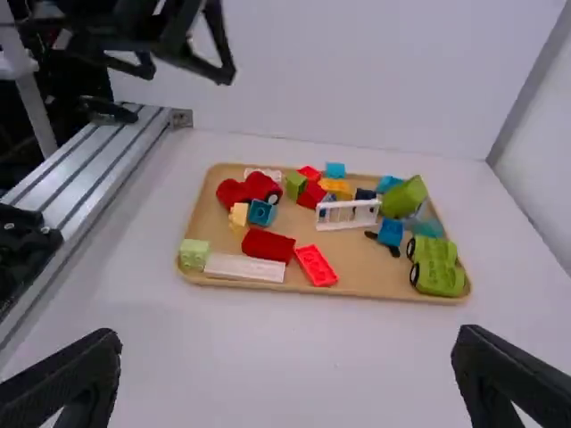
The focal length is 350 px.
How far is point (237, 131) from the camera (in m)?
0.74
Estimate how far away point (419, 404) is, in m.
0.34
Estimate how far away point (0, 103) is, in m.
1.23
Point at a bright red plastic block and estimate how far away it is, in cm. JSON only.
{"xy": [316, 267], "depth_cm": 44.0}
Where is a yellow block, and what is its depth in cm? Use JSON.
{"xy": [340, 187], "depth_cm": 57.2}
